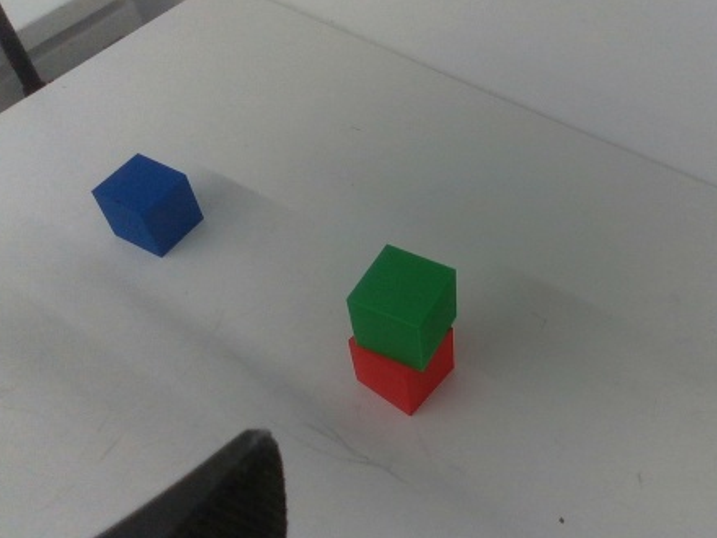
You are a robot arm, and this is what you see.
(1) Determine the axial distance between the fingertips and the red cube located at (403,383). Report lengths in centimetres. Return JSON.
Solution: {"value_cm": 32.5}
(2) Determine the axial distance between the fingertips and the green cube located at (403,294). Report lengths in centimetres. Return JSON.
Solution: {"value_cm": 30.9}
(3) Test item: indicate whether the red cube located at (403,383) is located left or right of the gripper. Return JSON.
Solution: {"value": "left"}
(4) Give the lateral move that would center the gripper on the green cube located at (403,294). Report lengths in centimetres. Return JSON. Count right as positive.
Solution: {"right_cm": -4.6}
